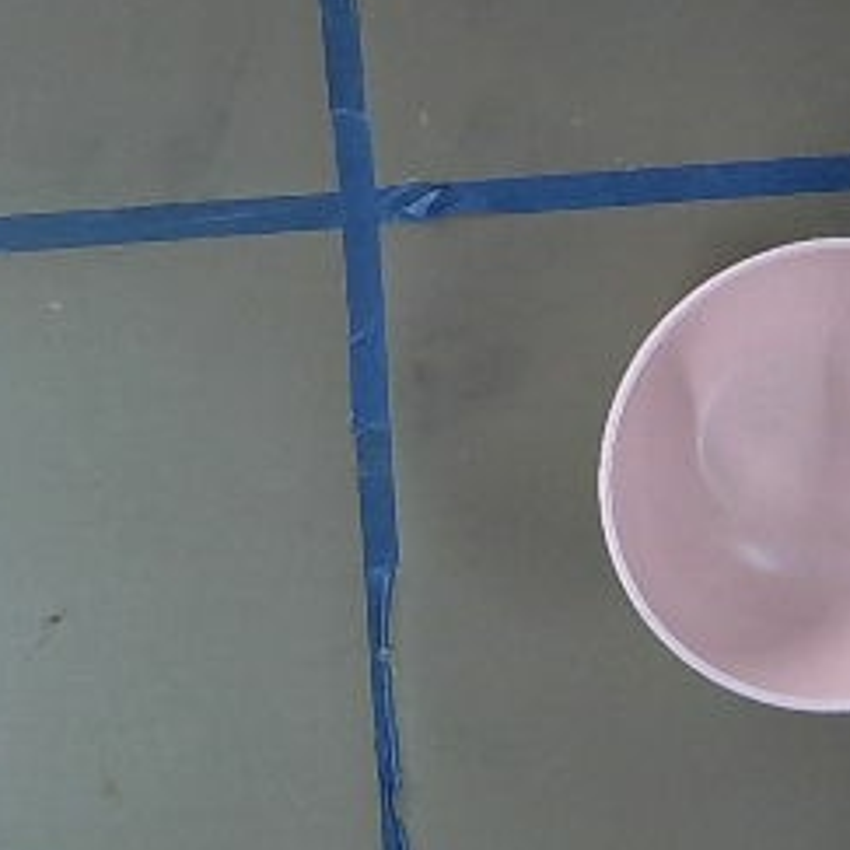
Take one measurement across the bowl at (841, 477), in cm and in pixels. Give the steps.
Real size: about 11.8 cm
Edge pixels: (839, 239), (839, 711)
Size in pixels = 711 - 239 = 472 px
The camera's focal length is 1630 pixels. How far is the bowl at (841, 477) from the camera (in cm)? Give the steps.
Distance = focal length * real size / size in pixels = 1630 * 11.8 / 472 = 40.8 cm
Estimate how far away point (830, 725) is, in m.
0.464
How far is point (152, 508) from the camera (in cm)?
44.7
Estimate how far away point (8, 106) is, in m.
0.431
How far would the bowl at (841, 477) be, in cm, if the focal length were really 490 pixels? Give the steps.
Distance = focal length * real size / size in pixels = 490 * 11.8 / 472 = 12.2 cm
